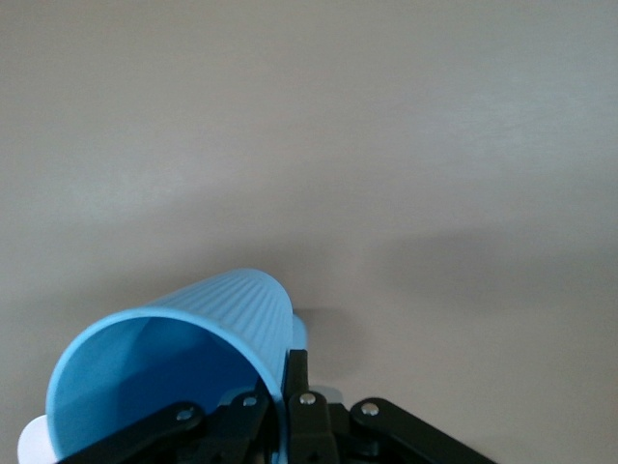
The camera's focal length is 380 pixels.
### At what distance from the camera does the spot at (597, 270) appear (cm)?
36.5 cm

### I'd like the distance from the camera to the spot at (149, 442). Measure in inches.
3.8 in

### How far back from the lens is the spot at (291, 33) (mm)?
381 mm

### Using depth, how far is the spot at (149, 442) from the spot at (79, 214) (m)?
0.433 m

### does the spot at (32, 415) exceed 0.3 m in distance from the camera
Yes

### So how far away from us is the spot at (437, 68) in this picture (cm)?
36.4 cm

